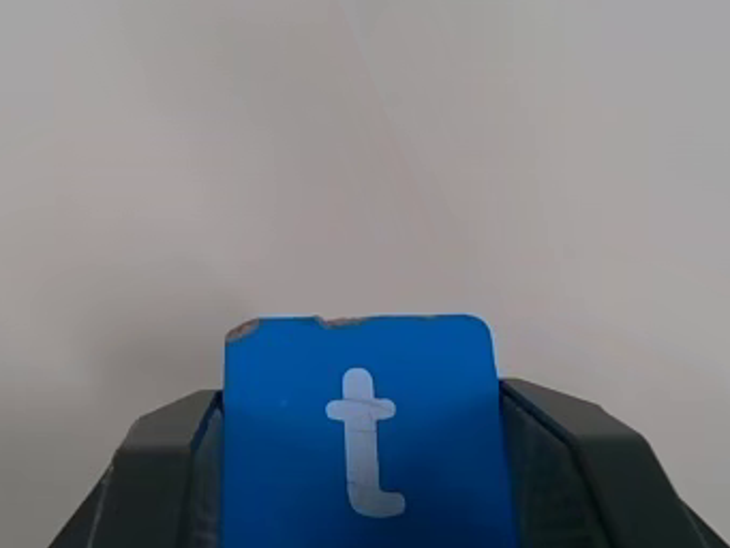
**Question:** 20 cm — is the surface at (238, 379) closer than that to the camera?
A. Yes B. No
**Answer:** A. Yes

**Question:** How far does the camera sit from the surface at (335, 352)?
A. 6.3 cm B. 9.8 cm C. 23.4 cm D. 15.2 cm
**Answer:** B. 9.8 cm

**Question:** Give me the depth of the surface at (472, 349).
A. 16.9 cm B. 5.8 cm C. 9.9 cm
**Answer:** C. 9.9 cm

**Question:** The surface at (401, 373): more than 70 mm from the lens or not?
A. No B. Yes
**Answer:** B. Yes

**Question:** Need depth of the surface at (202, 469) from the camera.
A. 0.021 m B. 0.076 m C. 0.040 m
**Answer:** B. 0.076 m

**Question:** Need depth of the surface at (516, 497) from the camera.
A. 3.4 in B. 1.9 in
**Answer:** A. 3.4 in

